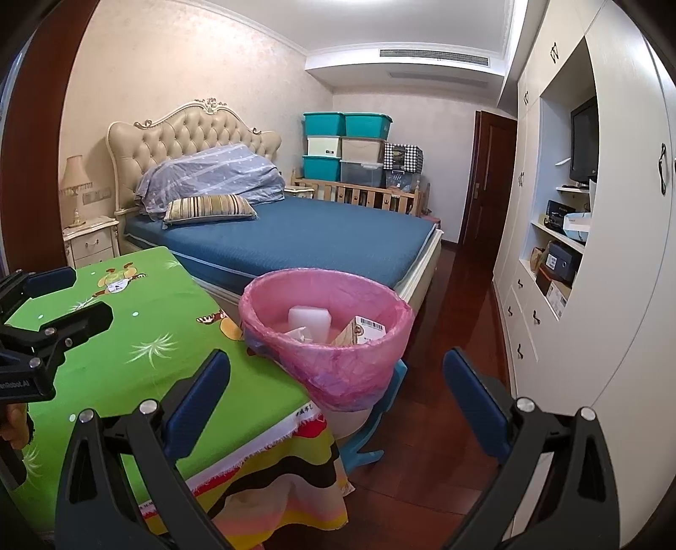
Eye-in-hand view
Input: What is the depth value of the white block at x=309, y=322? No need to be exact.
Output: roughly 426 mm
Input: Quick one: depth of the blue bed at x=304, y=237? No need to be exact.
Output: roughly 1182 mm
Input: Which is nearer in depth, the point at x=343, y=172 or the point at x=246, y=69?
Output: the point at x=246, y=69
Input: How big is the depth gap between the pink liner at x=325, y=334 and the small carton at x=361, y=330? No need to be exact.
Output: roughly 92 mm
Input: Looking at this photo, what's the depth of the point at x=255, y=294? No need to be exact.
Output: roughly 376 mm
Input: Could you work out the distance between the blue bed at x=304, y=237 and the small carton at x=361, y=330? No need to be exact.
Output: roughly 900 mm
